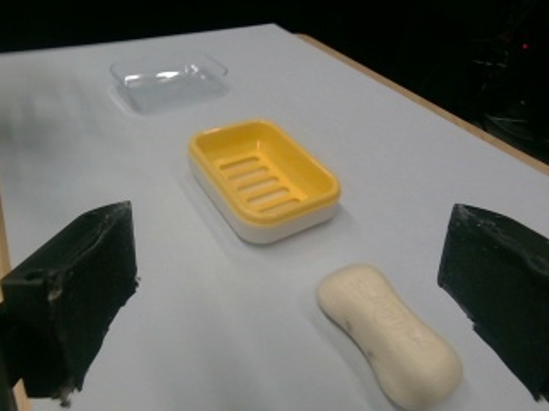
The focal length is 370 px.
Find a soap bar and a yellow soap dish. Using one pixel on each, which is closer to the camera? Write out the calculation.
Soap bar: at (412, 358), depth ≈ 20.4 cm
Yellow soap dish: at (270, 185), depth ≈ 33.8 cm
Depths: 20.4 < 33.8
Closer to the camera: soap bar
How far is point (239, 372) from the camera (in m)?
0.223
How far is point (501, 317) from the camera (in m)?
0.073
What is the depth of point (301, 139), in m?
0.420
